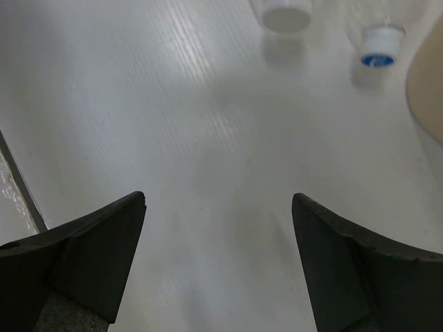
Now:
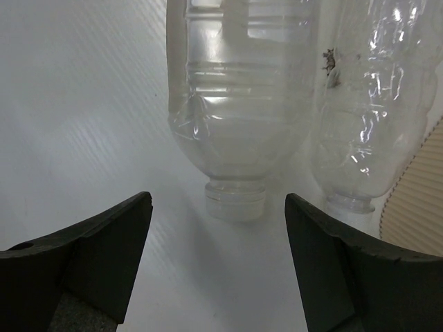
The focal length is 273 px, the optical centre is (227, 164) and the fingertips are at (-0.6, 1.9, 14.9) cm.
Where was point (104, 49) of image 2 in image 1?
out of view
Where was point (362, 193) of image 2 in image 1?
[393, 22]
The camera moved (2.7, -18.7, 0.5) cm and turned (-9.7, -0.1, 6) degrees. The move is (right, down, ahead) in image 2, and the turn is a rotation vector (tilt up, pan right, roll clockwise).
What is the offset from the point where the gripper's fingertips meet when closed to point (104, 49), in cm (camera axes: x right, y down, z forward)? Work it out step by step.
Match in image 1: out of view, so can't triangulate
Depth by eye ~ 20.3 cm
Right of the camera ~ -9.3 cm
Down from the camera ~ -8.6 cm
From the fingertips = (right, down, depth) - fingertips = (-9.3, -8.6, 20.3) - (-0.6, 1.9, 14.9) = (-8.7, -10.5, 5.4) cm
Between the fingers? no
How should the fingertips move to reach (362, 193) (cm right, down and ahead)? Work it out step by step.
Match in image 1: (393, 22)
Lens distortion: small
Without the rotation = (393, 22) rotated by (9.7, 0.1, -6) degrees = (393, -63)
Disparity in y = -63 - 193 = -256 px
Pixels from centre = -63 - 164 = -227 px
Depth = (focal length * move down - pixels from centre * move ahead) / disparity = (273 * (-18.7) - (-227) * 0.5) / (-256) = (-5105.1 - (-113.5)) / (-256) = -4991.6 / (-256) = 19.5 cm
Right of the camera = (x - centre x) * depth / focal length = (362 - 227) * 19.5 / 273 = 9.6 cm
Down from the camera = (y - centre y) * depth / focal length = (193 - 164) * 19.5 / 273 = 2.1 cm
From the fingertips = (right, down, depth) - fingertips = (9.6, 2.1, 19.5) - (-0.6, 1.9, 14.9) = (10.2, 0.2, 4.6) cm
Between the fingers? no
